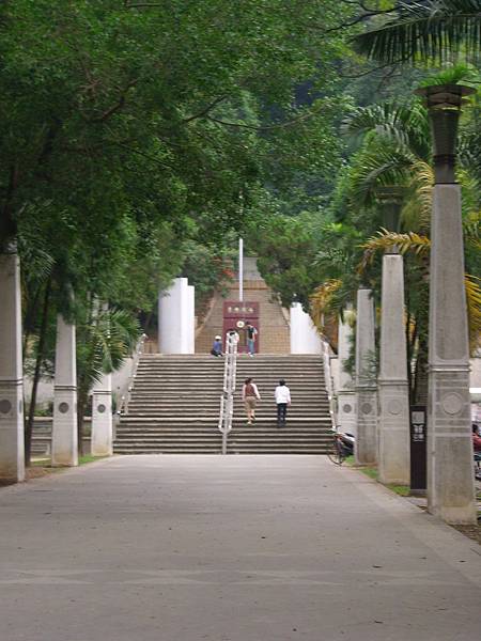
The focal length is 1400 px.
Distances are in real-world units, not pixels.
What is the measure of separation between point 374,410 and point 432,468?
15.0 metres

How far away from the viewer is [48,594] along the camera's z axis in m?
10.2

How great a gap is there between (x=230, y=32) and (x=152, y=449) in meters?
27.3

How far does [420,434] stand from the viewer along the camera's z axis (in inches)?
827

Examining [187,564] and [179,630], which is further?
[187,564]

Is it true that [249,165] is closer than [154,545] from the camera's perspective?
No

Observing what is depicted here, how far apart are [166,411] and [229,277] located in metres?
21.7

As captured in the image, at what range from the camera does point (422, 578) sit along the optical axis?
442 inches

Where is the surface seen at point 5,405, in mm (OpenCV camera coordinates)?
(-4170, 1510, 24875)

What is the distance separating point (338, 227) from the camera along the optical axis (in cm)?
3406

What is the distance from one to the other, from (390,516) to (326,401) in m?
32.6

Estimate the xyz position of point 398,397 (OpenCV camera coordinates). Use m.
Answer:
(2.72, 1.34, 24.19)

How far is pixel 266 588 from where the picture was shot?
10648mm

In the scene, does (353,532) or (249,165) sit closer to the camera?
(353,532)

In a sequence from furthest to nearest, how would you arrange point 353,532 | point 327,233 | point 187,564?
point 327,233 > point 353,532 > point 187,564

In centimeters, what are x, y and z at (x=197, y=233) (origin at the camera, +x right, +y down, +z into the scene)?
(-77, -154, 2481)

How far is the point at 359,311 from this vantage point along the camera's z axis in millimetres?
31094

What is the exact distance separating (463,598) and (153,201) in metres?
13.0

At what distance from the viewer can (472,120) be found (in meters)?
21.3

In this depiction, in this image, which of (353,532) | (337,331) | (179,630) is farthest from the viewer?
(337,331)

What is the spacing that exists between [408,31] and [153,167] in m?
7.41

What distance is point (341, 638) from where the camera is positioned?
8.47 meters

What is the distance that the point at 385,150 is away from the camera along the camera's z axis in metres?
25.6
